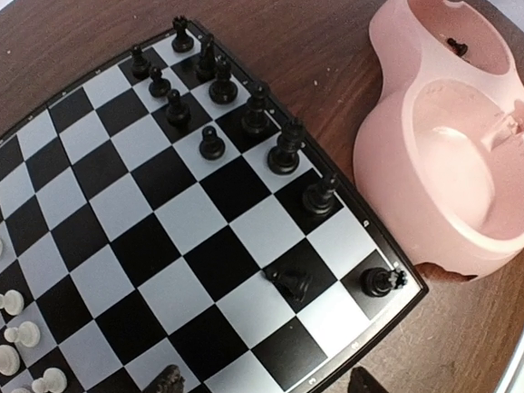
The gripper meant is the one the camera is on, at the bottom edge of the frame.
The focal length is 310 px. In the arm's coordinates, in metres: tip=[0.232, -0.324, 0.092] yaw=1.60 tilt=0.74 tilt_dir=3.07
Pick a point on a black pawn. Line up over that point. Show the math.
Black pawn: at (211, 148)
Spot straight below the gripper: (256, 359)
Offset right in the picture ≈ -0.029 m
Offset up in the picture ≈ 0.118 m
Picture right, in the arm's axes = (cos(yaw), sin(yaw)) = (cos(1.60), sin(1.60)) = (-0.029, 1.000)
Picture up, in the arm's axes = (-sin(yaw), cos(yaw)) = (-1.000, -0.029)
Move = offset right × picture right + offset up × picture up = -0.029 × (-0.029, 1.000) + 0.118 × (-1.000, -0.029) = (-0.117, -0.032) m
New position = tip + move = (0.232, -0.324) + (-0.117, -0.032) = (0.115, -0.356) m
Distance to move = √((-0.117)² + (-0.032)²) = 0.121 m
Already lined up (within 0.02 m)? 0.121 ≥ 0.02, so no
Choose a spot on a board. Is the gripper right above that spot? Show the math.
Board: at (140, 242)
Spot straight below the gripper: (256, 359)
Offset right in the picture ≈ -0.067 m
Offset up in the picture ≈ 0.062 m
Picture right, in the arm's axes = (cos(yaw), sin(yaw)) = (cos(1.60), sin(1.60)) = (-0.029, 1.000)
Picture up, in the arm's axes = (-sin(yaw), cos(yaw)) = (-1.000, -0.029)
Move = offset right × picture right + offset up × picture up = -0.067 × (-0.029, 1.000) + 0.062 × (-1.000, -0.029) = (-0.060, -0.069) m
New position = tip + move = (0.232, -0.324) + (-0.060, -0.069) = (0.172, -0.393) m
Distance to move = √((-0.060)² + (-0.069)²) = 0.091 m
Lined up (within 0.02 m)? 0.091 ≥ 0.02, so no
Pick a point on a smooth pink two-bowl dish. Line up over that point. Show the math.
Smooth pink two-bowl dish: at (447, 166)
Spot straight below the gripper: (256, 359)
Offset right in the picture ≈ 0.148 m
Offset up in the picture ≈ 0.129 m
Picture right, in the arm's axes = (cos(yaw), sin(yaw)) = (cos(1.60), sin(1.60)) = (-0.029, 1.000)
Picture up, in the arm's axes = (-sin(yaw), cos(yaw)) = (-1.000, -0.029)
Move = offset right × picture right + offset up × picture up = 0.148 × (-0.029, 1.000) + 0.129 × (-1.000, -0.029) = (-0.133, 0.144) m
New position = tip + move = (0.232, -0.324) + (-0.133, 0.144) = (0.099, -0.180) m
Distance to move = √((-0.133)² + 0.144²) = 0.196 m
Already lined up (within 0.02 m)? 0.196 ≥ 0.02, so no
